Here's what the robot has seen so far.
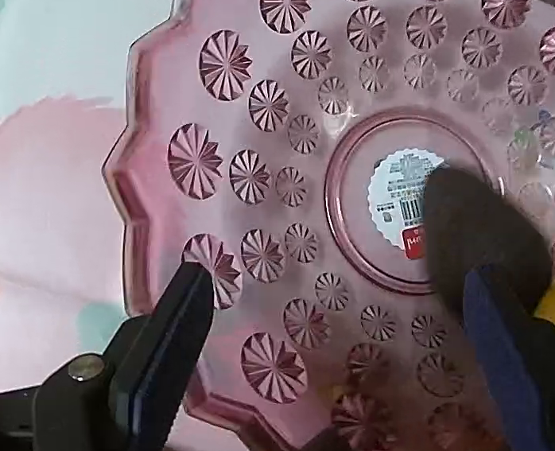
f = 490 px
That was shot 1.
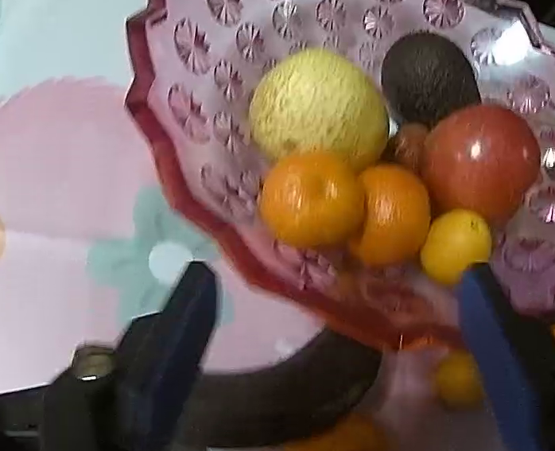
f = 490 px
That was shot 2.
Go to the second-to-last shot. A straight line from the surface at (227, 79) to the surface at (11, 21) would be 6 inches long.
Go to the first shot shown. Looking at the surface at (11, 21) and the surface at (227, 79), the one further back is the surface at (11, 21).
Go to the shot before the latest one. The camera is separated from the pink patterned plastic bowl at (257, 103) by 8 inches.
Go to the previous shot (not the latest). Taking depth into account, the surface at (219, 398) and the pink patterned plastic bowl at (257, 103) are 5 inches apart.
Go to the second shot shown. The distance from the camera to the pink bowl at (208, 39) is 9 inches.
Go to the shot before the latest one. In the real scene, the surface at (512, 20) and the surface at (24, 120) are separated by 10 inches, point to point.
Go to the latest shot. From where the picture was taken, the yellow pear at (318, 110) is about 8 inches away.
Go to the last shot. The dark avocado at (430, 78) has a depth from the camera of 10 inches.
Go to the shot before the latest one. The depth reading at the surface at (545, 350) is 3 inches.
